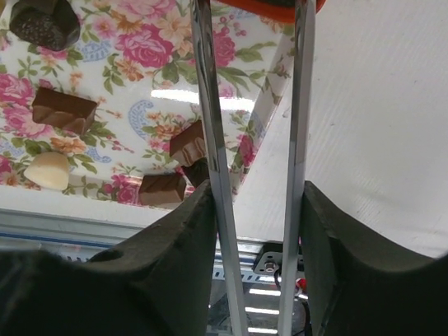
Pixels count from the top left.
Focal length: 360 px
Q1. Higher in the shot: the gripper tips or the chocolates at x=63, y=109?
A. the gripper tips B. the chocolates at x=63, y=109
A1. B. the chocolates at x=63, y=109

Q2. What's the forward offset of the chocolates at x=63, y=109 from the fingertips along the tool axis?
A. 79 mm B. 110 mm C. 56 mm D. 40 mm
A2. A. 79 mm

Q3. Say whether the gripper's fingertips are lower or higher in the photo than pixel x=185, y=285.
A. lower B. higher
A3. B. higher

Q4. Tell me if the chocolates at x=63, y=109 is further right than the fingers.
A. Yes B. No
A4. B. No

